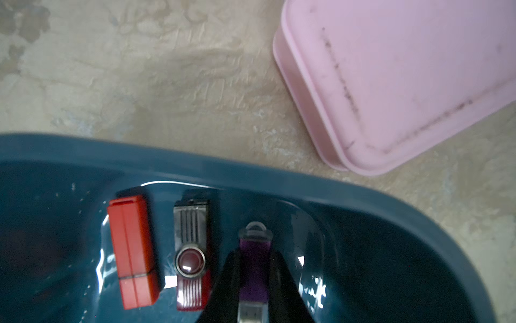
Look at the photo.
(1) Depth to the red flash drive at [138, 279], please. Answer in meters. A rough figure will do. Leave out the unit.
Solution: 0.10
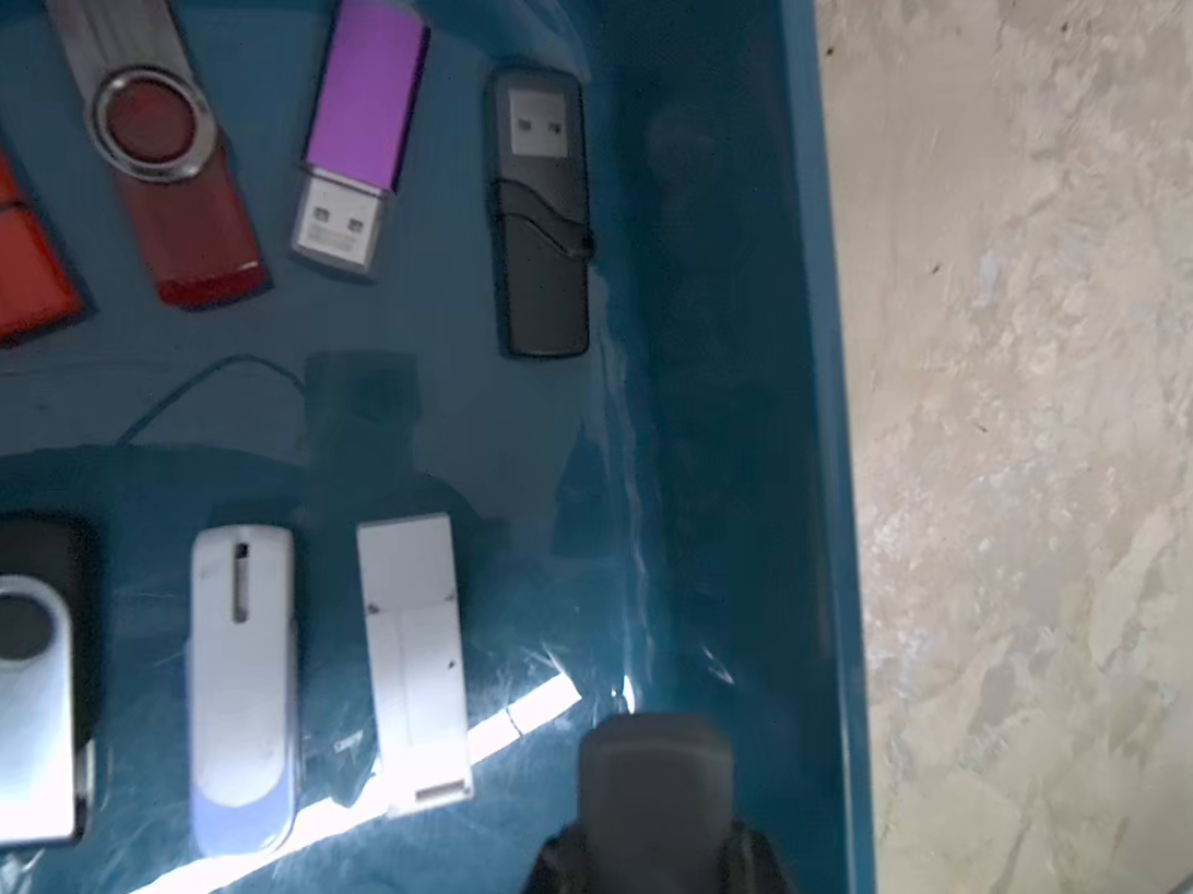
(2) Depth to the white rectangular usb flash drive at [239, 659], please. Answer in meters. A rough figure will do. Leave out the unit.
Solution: 0.13
